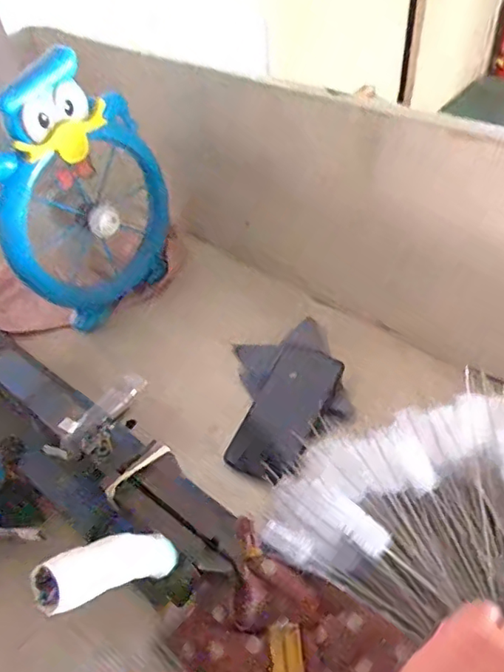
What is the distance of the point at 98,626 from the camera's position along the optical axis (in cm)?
61.9

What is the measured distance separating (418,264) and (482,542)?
0.36m

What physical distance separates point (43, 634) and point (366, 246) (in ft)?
2.00

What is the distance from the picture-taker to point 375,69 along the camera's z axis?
1.99 meters

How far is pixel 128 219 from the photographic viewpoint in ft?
2.56

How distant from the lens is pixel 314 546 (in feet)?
1.44

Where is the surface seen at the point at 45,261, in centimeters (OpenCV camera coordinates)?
(-26.5, -9.5, 68.9)

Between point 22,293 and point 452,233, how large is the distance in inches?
24.33

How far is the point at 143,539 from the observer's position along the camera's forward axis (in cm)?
31.3

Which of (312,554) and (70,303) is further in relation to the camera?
(70,303)

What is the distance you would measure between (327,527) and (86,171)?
49.2cm

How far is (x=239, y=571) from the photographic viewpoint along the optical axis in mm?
427

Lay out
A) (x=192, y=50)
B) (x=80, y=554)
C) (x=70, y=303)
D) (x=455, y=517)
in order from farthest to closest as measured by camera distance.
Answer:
(x=192, y=50) > (x=70, y=303) > (x=455, y=517) > (x=80, y=554)

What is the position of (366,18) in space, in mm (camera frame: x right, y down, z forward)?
(380, -1054, 1813)

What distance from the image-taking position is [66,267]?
0.71 meters

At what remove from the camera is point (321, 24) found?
1.66 m

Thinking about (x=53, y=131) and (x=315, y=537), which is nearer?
(x=315, y=537)

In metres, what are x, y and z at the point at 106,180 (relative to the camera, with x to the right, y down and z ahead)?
(-0.187, -0.198, 0.690)

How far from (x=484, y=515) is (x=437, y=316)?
31.2cm

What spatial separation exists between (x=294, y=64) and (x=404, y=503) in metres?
1.58

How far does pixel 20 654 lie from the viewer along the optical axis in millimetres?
595

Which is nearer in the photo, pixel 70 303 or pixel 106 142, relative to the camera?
pixel 106 142

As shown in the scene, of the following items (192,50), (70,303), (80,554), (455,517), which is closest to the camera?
(80,554)
